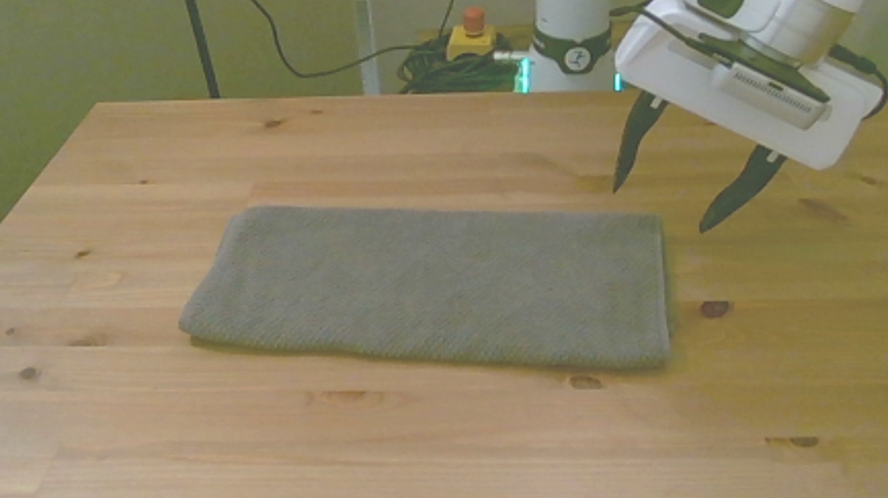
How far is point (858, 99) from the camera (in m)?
0.63
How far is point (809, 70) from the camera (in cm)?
62.5
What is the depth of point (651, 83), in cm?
65.0
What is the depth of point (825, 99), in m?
0.64
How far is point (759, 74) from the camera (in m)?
0.64
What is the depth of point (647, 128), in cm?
67.4
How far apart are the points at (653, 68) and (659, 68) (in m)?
0.005
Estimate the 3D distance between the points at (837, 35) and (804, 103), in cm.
6.3
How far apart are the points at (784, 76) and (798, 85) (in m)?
0.01
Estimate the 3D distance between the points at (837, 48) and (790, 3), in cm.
7.6
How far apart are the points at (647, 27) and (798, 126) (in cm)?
14.8
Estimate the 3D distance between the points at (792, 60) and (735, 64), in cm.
4.2
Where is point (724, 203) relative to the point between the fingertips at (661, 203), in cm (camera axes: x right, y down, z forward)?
4.9, -0.1, -2.2
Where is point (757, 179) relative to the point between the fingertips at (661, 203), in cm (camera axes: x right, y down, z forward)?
7.1, -2.3, -3.6
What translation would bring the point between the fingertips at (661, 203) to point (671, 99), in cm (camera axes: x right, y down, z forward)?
-0.5, -8.9, -5.1
